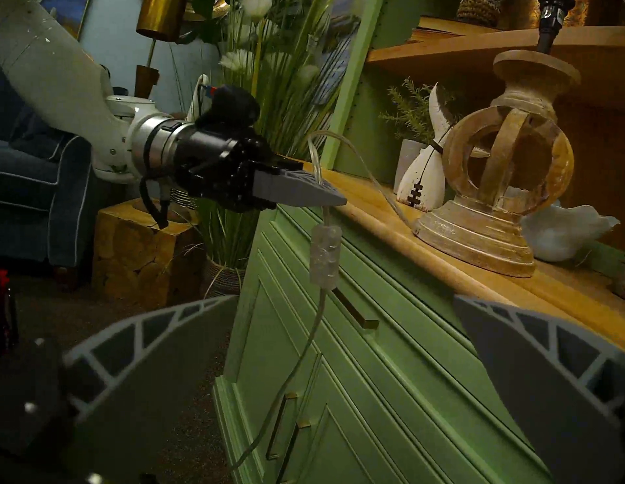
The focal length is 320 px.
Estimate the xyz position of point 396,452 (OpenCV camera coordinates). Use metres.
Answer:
(0.090, 0.235, 0.337)

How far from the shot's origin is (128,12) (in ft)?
5.473

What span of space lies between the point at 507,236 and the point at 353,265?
0.210 meters

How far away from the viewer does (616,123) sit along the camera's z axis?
45.8 centimetres

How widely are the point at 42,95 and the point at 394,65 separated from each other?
2.260ft

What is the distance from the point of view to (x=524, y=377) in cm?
7.0

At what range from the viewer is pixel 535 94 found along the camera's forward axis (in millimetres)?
277

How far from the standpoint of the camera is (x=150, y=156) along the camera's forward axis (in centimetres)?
31.9

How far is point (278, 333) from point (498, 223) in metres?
0.492

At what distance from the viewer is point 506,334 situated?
0.256ft

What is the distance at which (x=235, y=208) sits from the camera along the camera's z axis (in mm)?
309

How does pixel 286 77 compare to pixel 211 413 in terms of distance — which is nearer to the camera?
pixel 211 413

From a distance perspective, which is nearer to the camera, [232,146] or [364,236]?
[232,146]

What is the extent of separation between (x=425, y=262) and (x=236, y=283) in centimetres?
121.5

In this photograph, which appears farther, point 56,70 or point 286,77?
point 286,77

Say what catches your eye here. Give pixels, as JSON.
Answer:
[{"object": "clear switch block", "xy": [326, 256]}]

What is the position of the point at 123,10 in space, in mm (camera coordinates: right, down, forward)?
(-1161, -1359, 1656)

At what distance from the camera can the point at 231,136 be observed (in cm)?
28.8
